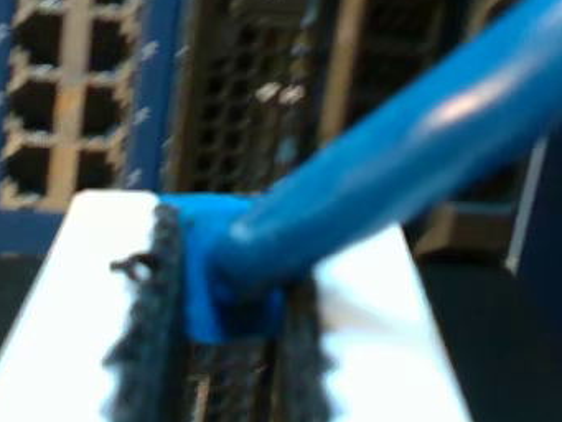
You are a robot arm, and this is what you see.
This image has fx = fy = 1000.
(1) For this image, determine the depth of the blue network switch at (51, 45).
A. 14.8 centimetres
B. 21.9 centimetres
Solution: B. 21.9 centimetres
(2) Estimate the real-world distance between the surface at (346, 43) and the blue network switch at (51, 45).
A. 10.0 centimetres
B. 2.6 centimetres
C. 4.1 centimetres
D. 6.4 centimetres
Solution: D. 6.4 centimetres
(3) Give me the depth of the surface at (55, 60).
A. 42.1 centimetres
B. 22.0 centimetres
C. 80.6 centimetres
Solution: B. 22.0 centimetres
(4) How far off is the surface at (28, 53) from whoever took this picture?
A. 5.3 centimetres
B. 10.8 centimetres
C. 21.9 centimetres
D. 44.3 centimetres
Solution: C. 21.9 centimetres
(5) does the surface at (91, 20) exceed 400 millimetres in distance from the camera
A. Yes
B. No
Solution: B. No
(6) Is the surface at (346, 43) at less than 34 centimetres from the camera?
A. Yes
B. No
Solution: A. Yes
